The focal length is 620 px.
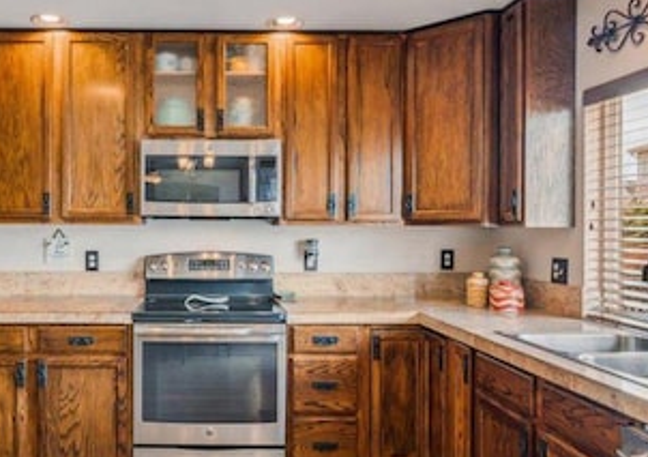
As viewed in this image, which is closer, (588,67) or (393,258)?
(588,67)

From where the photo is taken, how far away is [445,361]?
2.96m

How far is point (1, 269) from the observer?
10.7ft

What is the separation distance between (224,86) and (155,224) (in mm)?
869

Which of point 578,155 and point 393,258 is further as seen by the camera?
point 393,258

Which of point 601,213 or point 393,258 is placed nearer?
point 601,213

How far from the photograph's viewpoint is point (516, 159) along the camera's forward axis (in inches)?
121

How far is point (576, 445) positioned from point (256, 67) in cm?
230

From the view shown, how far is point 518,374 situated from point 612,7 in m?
1.57

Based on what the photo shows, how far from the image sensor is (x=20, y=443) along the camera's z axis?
8.89ft

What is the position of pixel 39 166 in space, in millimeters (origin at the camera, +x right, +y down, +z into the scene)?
(-1490, -329, 3014)

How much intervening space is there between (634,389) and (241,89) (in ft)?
7.63

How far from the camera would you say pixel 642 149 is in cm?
269

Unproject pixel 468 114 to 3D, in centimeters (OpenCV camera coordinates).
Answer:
(67, -56, 329)

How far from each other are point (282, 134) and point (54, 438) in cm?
193

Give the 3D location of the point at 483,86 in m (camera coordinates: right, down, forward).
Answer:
(0.73, -0.68, 3.23)

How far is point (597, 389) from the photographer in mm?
1781

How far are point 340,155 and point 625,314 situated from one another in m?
1.47

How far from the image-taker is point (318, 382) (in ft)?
9.99

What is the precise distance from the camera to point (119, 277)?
340 centimetres

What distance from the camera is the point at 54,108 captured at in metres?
3.04
